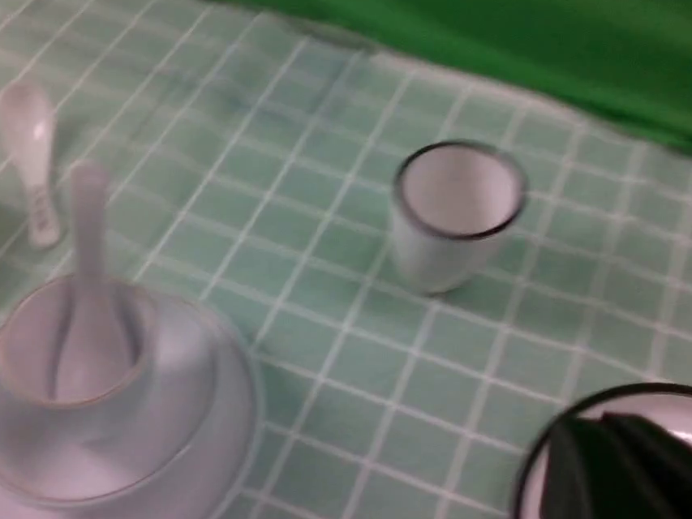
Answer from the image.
Find the depth of the surface at (17, 115).

Approx. 54.3 centimetres

Measure the spoon located at (88, 299) to the cup located at (41, 364), straight line.

Approx. 4.0 centimetres

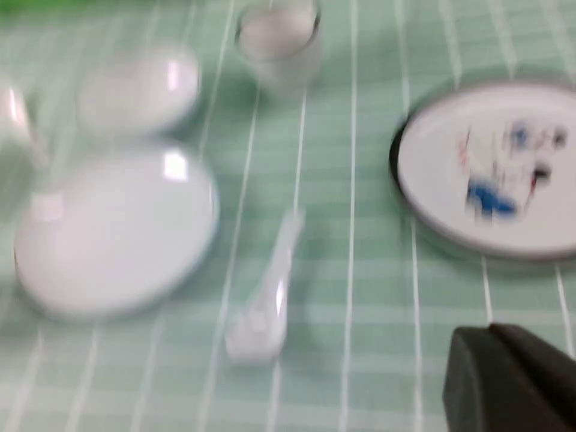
Find the depth of the spoon located at (266, 300).

Approx. 40.9 centimetres

Measure the surface at (196, 279) to the surface at (319, 158), straight line.

Approx. 15.1 centimetres

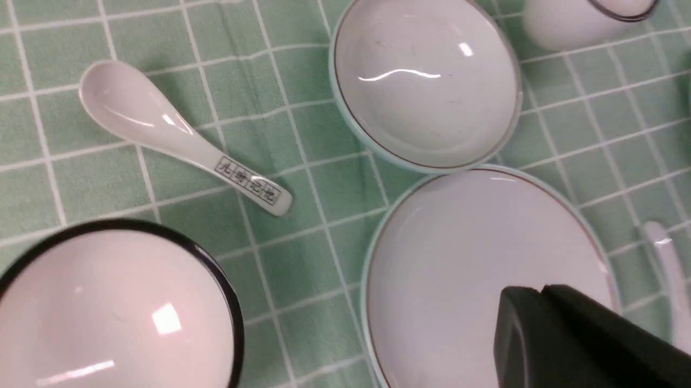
Find the depth of the plate located at (475, 258).

Approx. 32.8 centimetres

Measure the plate located at (475, 258) to the surface at (351, 94), straight line.

Approx. 13.8 centimetres

